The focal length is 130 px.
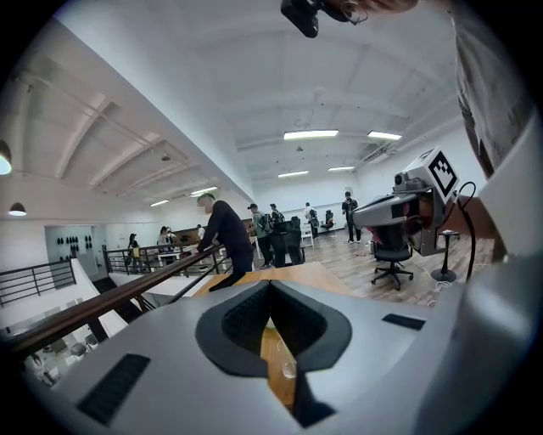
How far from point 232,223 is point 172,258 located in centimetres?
300.9

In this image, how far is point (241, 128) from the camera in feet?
9.095

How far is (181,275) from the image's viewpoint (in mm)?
2843

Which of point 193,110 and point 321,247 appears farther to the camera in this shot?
point 321,247

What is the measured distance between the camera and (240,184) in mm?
3294

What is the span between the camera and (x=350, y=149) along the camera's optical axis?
4.179 m

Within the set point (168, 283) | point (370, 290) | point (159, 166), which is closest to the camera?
point (370, 290)

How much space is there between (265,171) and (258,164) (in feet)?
2.053

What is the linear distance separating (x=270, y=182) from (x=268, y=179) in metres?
0.137

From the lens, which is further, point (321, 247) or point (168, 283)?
point (321, 247)

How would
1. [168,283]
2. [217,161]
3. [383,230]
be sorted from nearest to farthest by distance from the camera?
[383,230], [217,161], [168,283]

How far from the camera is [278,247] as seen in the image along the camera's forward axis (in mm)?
2217

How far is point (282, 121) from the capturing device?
8.928 ft

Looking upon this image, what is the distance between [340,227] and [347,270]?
3694 millimetres

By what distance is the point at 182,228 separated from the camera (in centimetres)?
512.5

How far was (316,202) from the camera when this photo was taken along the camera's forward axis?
5.348 meters

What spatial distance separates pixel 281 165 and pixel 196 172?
3288 mm

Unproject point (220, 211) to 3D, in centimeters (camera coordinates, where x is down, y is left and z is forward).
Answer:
(-6.2, 52.1, 126.0)

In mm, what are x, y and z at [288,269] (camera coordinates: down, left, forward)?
(454, -147, 1053)

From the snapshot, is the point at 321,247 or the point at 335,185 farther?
the point at 335,185

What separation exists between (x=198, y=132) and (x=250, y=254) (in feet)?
5.144

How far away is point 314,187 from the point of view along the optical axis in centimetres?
535.5

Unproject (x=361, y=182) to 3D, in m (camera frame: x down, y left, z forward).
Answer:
(-1.652, -4.244, 5.210)
